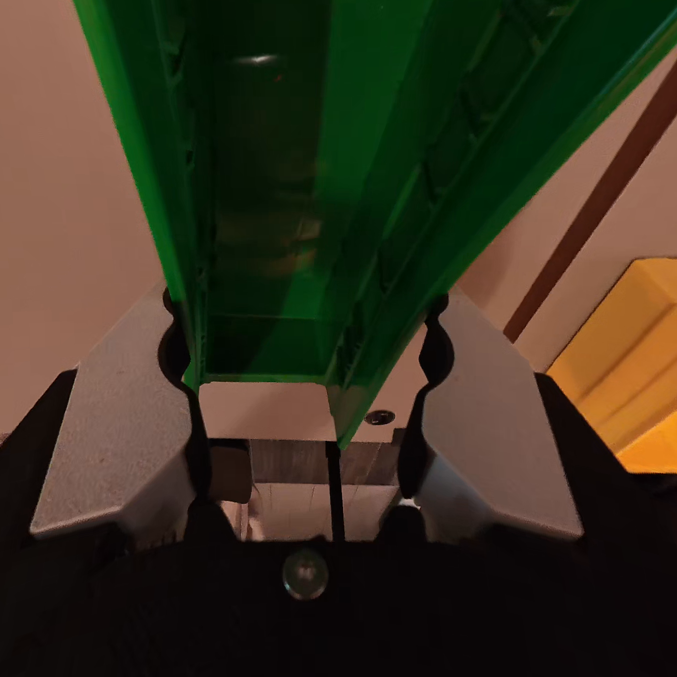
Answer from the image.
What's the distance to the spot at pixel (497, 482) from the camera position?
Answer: The spot at pixel (497, 482) sits about 70 millimeters away.
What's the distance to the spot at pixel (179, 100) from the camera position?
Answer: The spot at pixel (179, 100) sits about 92 millimeters away.
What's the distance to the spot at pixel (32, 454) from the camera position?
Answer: The spot at pixel (32, 454) sits about 66 millimeters away.
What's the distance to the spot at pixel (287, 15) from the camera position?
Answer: The spot at pixel (287, 15) sits about 127 millimeters away.
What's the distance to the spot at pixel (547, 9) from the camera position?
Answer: The spot at pixel (547, 9) sits about 82 millimeters away.
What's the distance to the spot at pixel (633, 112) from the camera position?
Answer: The spot at pixel (633, 112) sits about 205 millimeters away.
